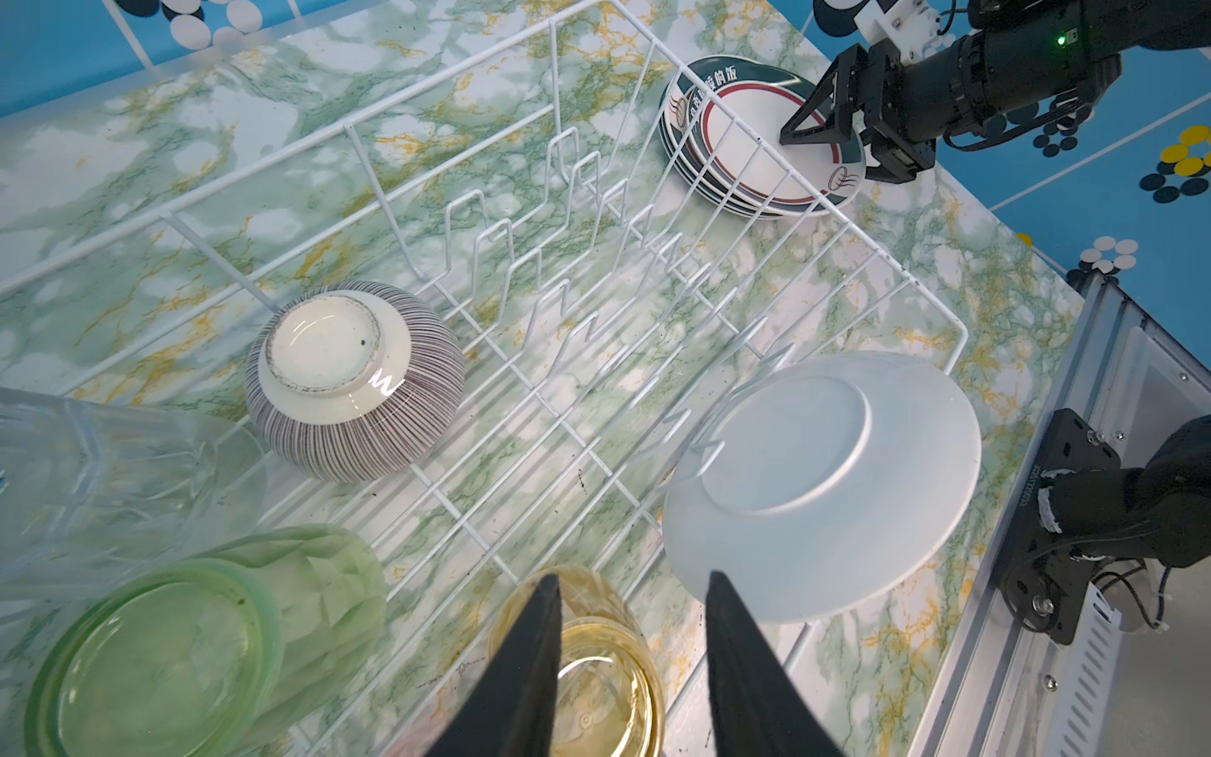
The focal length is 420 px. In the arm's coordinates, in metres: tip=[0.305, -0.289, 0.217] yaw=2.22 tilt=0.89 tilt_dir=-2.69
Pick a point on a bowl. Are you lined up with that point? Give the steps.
Bowl: pixel (355, 358)
Going straight down, the gripper lands at: (556, 561)
Offset right in the image: about -0.112 m
Offset up in the image: about 0.091 m
Image right, in the arm's axes = (cos(yaw), sin(yaw)) = (cos(2.22), sin(2.22)) = (-0.605, 0.797)
Image up, in the arm's axes = (-sin(yaw), cos(yaw)) = (-0.797, -0.605)
Move = offset right * image right + offset up * image up = -0.112 * (-0.605, 0.797) + 0.091 * (-0.797, -0.605) = (-0.005, -0.144) m
Target = tip + move = (0.305, -0.289) + (-0.005, -0.144) = (0.300, -0.433) m
Distance to move = sqrt((-0.005)^2 + (-0.144)^2) = 0.144 m
Lined up (within 0.02 m)? 0.144 >= 0.02, so no
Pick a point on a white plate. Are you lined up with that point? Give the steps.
White plate: pixel (830, 498)
Going straight down, the gripper lands at: (556, 561)
Offset right in the image: about 0.111 m
Offset up in the image: about 0.027 m
Image right, in the arm's axes = (cos(yaw), sin(yaw)) = (cos(2.22), sin(2.22)) = (-0.605, 0.797)
Image up, in the arm's axes = (-sin(yaw), cos(yaw)) = (-0.797, -0.605)
Move = offset right * image right + offset up * image up = 0.111 * (-0.605, 0.797) + 0.027 * (-0.797, -0.605) = (-0.089, 0.072) m
Target = tip + move = (0.305, -0.289) + (-0.089, 0.072) = (0.216, -0.217) m
Distance to move = sqrt((-0.089)^2 + 0.072^2) = 0.114 m
Lined up (within 0.02 m)? 0.114 >= 0.02, so no
